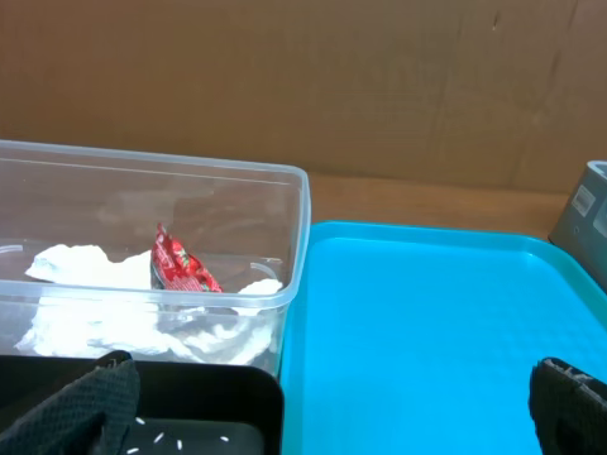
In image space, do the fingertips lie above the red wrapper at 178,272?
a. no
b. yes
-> a
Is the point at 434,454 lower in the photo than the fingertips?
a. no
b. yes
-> b
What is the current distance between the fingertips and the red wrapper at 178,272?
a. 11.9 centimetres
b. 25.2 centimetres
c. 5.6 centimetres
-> b
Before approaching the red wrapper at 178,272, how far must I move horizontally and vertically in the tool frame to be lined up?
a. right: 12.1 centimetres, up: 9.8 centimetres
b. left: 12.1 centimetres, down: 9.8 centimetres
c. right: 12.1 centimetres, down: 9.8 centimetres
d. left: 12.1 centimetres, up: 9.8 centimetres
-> b
